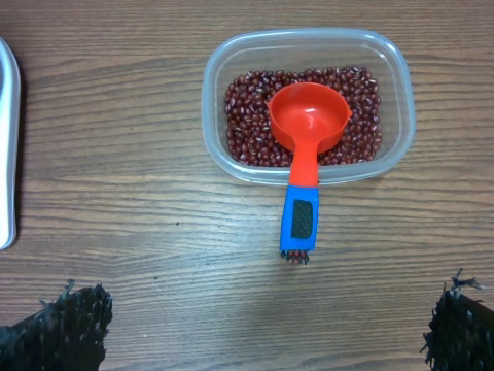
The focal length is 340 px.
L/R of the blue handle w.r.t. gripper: right
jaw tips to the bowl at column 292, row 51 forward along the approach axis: 21.9 cm
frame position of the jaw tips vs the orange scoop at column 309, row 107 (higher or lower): lower
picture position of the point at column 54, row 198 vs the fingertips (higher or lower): higher
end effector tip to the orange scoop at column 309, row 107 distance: 22.5 cm
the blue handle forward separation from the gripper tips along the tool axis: 12.0 cm
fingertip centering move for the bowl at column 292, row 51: 1.3 cm to the right / 5.7 cm up
